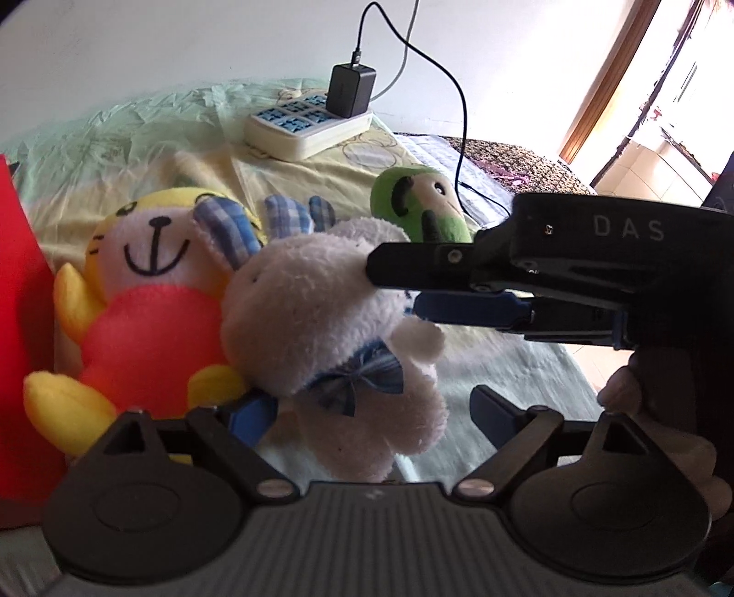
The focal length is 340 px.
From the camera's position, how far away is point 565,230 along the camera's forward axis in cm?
6.8

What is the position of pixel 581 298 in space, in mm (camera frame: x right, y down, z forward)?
(62, -2, 90)

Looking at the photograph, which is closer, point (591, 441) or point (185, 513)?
point (185, 513)

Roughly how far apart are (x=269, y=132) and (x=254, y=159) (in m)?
0.034

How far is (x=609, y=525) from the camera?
0.041 metres

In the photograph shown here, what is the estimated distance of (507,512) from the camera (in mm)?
52

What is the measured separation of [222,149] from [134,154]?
116 mm

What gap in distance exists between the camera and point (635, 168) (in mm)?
1716

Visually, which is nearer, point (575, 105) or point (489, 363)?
point (489, 363)

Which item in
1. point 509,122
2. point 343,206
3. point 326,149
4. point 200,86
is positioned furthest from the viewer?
point 509,122

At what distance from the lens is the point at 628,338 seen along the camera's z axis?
0.100 meters

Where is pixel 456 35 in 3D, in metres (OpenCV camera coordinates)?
(0.172, -0.585, 0.553)

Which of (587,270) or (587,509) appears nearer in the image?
(587,509)

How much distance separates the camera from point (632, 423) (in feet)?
0.243

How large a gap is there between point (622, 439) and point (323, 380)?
106 mm

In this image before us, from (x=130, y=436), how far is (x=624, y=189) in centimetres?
269.0

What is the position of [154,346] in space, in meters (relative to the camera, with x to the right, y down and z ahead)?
(-0.097, 0.018, 0.125)

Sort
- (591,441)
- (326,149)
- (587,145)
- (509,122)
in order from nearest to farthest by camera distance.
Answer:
(591,441), (326,149), (509,122), (587,145)

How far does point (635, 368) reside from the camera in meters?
0.099

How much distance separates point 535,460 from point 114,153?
47.7 centimetres

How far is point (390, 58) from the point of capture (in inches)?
21.79

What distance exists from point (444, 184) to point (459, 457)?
0.659 feet

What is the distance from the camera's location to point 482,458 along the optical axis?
0.201 metres
